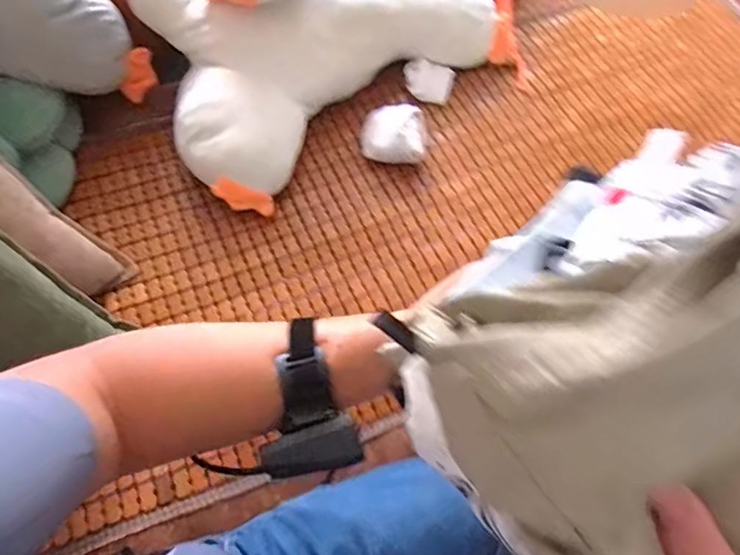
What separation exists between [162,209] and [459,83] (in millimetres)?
486

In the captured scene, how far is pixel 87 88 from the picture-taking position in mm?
741

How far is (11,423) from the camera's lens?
0.898 feet

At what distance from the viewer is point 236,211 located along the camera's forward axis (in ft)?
2.42

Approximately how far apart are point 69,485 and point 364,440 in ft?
1.25

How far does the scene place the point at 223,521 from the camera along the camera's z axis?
58.4 cm

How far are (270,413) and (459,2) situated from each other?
703mm

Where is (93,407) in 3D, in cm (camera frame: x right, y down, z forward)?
(-16.2, 7.7, 32.8)

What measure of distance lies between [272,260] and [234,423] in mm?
344

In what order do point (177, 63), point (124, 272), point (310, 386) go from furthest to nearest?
point (177, 63) > point (124, 272) > point (310, 386)

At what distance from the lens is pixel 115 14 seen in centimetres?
73.1

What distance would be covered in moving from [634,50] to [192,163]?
0.73 meters

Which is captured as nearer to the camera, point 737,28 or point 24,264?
point 24,264

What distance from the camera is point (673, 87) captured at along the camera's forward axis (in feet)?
2.81

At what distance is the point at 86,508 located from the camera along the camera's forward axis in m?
0.58

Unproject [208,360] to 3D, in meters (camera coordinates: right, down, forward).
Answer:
(-0.112, 0.058, 0.383)

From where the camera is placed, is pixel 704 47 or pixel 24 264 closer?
pixel 24 264

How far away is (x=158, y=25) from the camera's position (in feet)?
2.44

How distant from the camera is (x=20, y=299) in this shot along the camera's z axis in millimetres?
534

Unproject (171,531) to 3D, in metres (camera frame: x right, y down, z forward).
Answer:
(-0.207, 0.265, 0.577)

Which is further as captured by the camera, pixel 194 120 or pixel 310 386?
pixel 194 120

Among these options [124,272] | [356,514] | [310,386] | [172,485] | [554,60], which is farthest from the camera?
[554,60]

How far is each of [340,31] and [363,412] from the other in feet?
1.67
